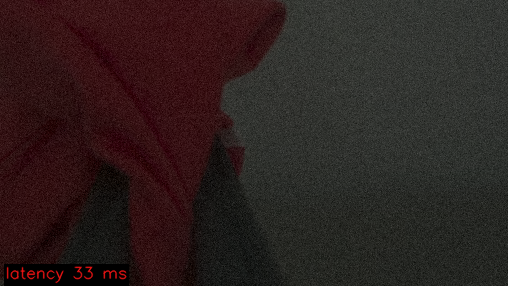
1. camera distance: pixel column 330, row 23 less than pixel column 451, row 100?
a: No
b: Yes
b
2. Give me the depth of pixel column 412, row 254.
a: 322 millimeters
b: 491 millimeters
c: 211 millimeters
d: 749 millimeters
b
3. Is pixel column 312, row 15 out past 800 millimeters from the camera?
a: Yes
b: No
b
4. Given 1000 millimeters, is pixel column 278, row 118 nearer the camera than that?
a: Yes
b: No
a
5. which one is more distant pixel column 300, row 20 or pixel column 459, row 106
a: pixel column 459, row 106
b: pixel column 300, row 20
a
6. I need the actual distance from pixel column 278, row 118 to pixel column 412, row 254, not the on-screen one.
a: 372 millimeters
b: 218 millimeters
b
